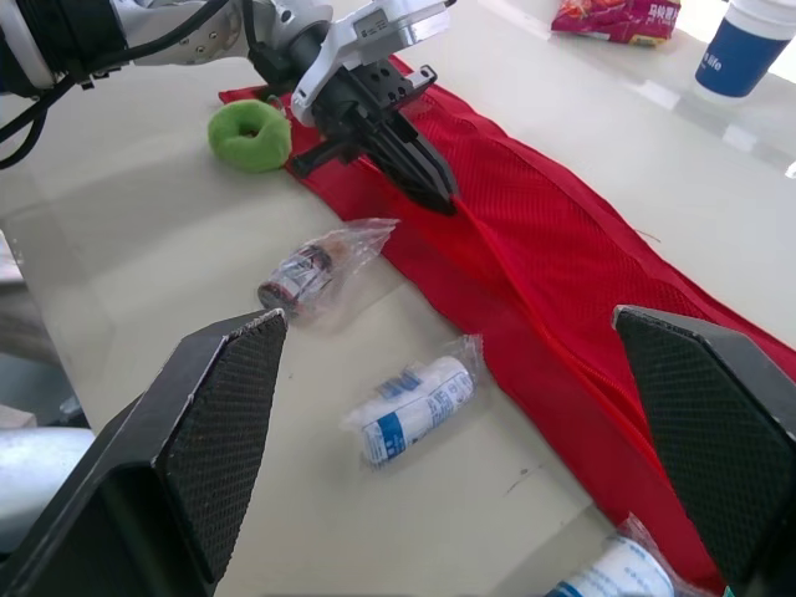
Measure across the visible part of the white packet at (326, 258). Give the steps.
Real span ≈ 3.6 cm
Opposite edges: (309, 242), (347, 279)
Span in the image = sqrt((347 - 309)^2 + (279 - 242)^2) = 53 px
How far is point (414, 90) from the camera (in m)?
0.323
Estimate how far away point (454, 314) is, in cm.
29.4
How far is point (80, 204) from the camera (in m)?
0.336
